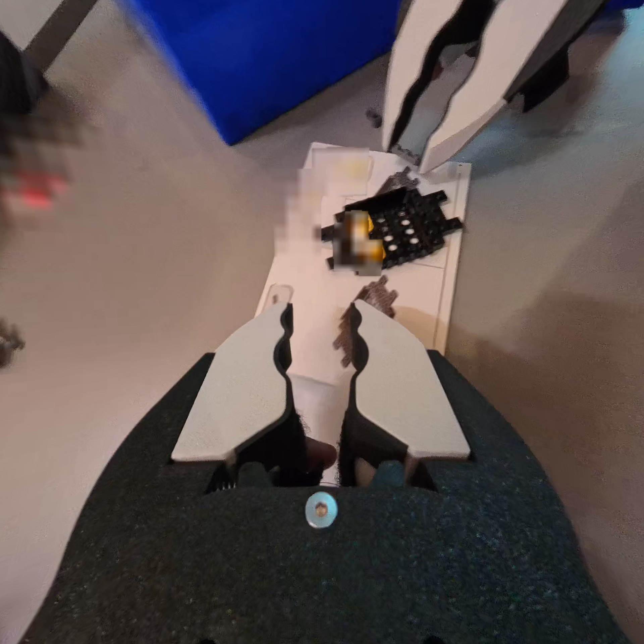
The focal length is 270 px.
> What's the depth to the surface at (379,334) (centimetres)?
Approx. 10.2 centimetres
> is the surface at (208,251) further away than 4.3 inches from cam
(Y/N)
Y
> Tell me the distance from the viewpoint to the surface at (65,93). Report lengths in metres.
Approx. 0.273 metres
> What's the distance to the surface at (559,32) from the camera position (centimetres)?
Approx. 12.3 centimetres
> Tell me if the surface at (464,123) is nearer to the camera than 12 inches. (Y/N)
Y
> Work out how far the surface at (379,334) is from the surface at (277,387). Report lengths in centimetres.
Approx. 4.4 centimetres
